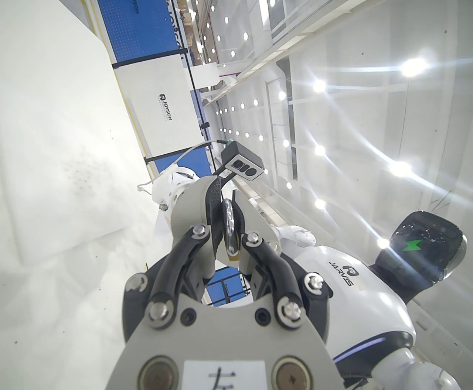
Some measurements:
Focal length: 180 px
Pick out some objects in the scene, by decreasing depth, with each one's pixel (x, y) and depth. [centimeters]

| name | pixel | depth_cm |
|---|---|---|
| ceiling light | [320, 204] | 492.2 |
| ceiling light | [320, 150] | 438.2 |
| ceiling light | [319, 85] | 382.2 |
| blue partition panel | [197, 160] | 332.2 |
| ceiling light | [398, 168] | 306.9 |
| white partition panel | [157, 89] | 275.8 |
| blue partition panel | [135, 28] | 239.0 |
| white humanoid robot | [319, 317] | 6.3 |

